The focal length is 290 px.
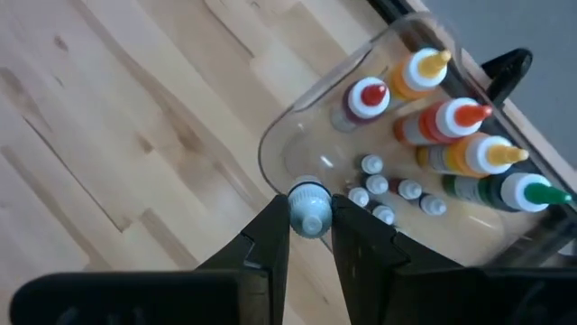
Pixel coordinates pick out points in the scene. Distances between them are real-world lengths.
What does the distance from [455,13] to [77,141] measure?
42.5cm

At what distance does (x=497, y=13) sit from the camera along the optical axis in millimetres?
306

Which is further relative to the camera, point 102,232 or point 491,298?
point 102,232

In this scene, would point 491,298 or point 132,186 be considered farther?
point 132,186

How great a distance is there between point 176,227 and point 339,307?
0.193 metres

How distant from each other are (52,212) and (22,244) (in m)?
0.047

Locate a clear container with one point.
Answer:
[297,135]

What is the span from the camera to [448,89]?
299 mm

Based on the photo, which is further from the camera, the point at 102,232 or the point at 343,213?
the point at 102,232

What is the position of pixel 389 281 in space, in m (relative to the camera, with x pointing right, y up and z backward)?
(0.022, -0.025, -0.062)

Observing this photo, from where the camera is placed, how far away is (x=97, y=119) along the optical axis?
0.312m

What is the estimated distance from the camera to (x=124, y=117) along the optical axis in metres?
0.311

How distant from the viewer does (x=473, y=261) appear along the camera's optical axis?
30.7 centimetres

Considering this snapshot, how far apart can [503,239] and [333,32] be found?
28.3 centimetres

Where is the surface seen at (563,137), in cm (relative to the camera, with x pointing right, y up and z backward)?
(29.0, 2.6, -30.3)

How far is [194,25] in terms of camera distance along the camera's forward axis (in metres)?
0.309

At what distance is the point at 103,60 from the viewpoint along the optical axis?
1.021ft

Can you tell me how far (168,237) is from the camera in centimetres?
31.1
